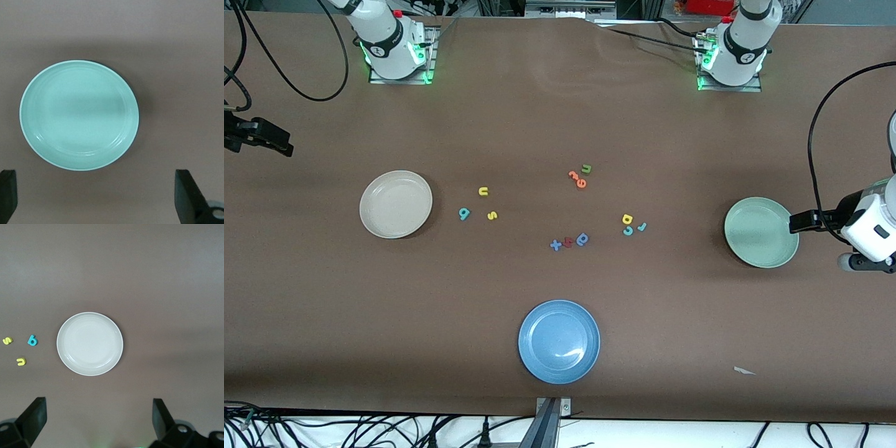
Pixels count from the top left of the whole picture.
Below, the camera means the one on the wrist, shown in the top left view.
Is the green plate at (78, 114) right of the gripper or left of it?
It's left for the green plate at (78, 114).

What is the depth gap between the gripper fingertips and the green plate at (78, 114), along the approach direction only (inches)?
11.8 inches more.

